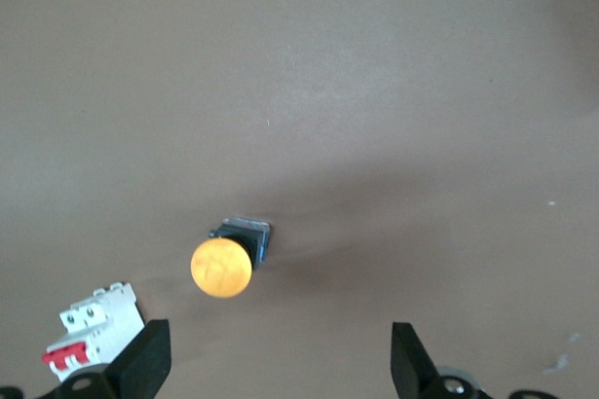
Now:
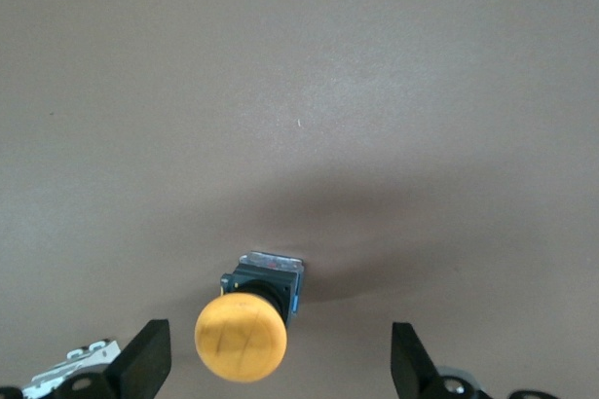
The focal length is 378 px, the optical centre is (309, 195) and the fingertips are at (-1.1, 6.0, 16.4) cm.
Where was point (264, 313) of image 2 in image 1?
[237, 251]
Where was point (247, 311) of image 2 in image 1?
[226, 250]
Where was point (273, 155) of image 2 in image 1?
[249, 146]
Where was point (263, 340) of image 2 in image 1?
[236, 268]
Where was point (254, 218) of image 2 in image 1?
[235, 193]
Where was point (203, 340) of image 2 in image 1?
[196, 268]
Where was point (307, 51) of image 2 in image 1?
[274, 69]
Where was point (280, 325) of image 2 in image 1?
[247, 259]
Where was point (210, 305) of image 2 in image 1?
[201, 245]
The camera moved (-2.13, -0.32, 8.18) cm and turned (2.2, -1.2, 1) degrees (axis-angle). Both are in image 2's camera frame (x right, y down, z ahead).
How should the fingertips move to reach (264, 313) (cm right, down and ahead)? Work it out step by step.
In image 1: (237, 251)
Lens distortion: small
With the camera's turn undone = (237, 251) rotated by (-2.2, 1.2, -1) degrees = (246, 267)
Disparity in y = 267 - 313 = -46 px
Pixels from centre = 267 - 195 = 72 px
Depth = (focal length * move down - pixels from centre * move ahead) / disparity = (378 * (-0.32) - 72 * 8.18) / (-46) = (-120.96 - 588.96) / (-46) = -709.92 / (-46) = 15.4 cm
Right of the camera = (x - centre x) * depth / focal length = (264 - 309) * 15.4 / 378 = -1.8 cm
Down from the camera = (y - centre y) * depth / focal length = (313 - 195) * 15.4 / 378 = 4.8 cm
Offset = (right, down, depth) - fingertips = (-1.8, 4.8, 15.4) - (-1.1, 6.0, 16.4) = (-0.7, -1.2, -1.0) cm
Between the fingers? maybe
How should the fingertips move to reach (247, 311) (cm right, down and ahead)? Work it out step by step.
In image 1: (226, 250)
Lens distortion: small
With the camera's turn undone = (226, 250) rotated by (-2.2, 1.2, -1) degrees = (235, 266)
Disparity in y = 266 - 311 = -45 px
Pixels from centre = 266 - 195 = 71 px
Depth = (focal length * move down - pixels from centre * move ahead) / disparity = (378 * (-0.32) - 71 * 8.18) / (-45) = (-120.96 - 580.78) / (-45) = -701.74 / (-45) = 15.6 cm
Right of the camera = (x - centre x) * depth / focal length = (247 - 309) * 15.6 / 378 = -2.6 cm
Down from the camera = (y - centre y) * depth / focal length = (311 - 195) * 15.6 / 378 = 4.8 cm
Offset = (right, down, depth) - fingertips = (-2.6, 4.8, 15.6) - (-1.1, 6.0, 16.4) = (-1.5, -1.2, -0.8) cm
Between the fingers? maybe
